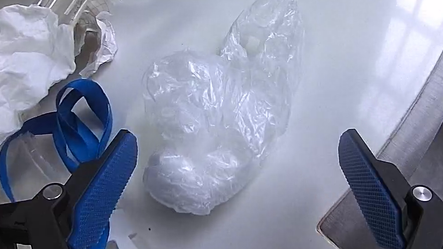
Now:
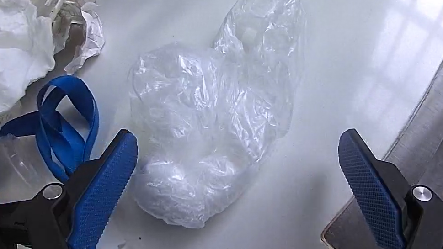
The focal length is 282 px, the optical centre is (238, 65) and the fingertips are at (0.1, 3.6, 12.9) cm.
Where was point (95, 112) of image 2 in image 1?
[109, 113]
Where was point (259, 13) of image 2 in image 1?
[262, 24]
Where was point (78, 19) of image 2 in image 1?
[93, 27]
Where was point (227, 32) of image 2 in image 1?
[232, 40]
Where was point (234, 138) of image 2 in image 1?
[237, 135]
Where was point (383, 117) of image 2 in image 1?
[378, 119]
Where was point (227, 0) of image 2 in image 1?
[233, 10]
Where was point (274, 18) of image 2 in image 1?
[275, 27]
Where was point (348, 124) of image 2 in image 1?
[348, 125]
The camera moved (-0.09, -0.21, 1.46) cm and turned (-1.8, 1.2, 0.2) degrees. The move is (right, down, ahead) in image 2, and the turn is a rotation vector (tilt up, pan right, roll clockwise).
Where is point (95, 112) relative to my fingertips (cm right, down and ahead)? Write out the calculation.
Match in image 1: (109, 113)
Lens distortion: too large to triangulate
Depth ≈ 14.6 cm
Right of the camera ≈ -8.2 cm
Down from the camera ≈ 2.7 cm
From the fingertips = (right, down, depth) − fingertips = (-8.2, 2.7, 14.6) − (0.1, 3.6, 12.9) = (-8.3, -0.9, 1.7) cm
Between the fingers? no
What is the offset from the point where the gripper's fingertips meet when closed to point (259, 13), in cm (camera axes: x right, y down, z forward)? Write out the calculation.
Match in image 1: (262, 24)
Lens distortion: small
Without the rotation = (262, 24) rotated by (1.8, -1.2, -0.2) degrees = (256, 15)
Disparity in x = 256 − 259 = -3 px, too small to triangulate
Depth ≈ 14.3 cm
Right of the camera = (x − centre x) × depth ÷ focal length = (259 − 238) × 14.3 ÷ 282 = 1.1 cm
Down from the camera = (y − centre y) × depth ÷ focal length = (13 − 65) × 14.3 ÷ 282 = -2.6 cm
From the fingertips = (right, down, depth) − fingertips = (1.1, -2.6, 14.3) − (0.1, 3.6, 12.9) = (1.0, -6.2, 1.4) cm
Between the fingers? no
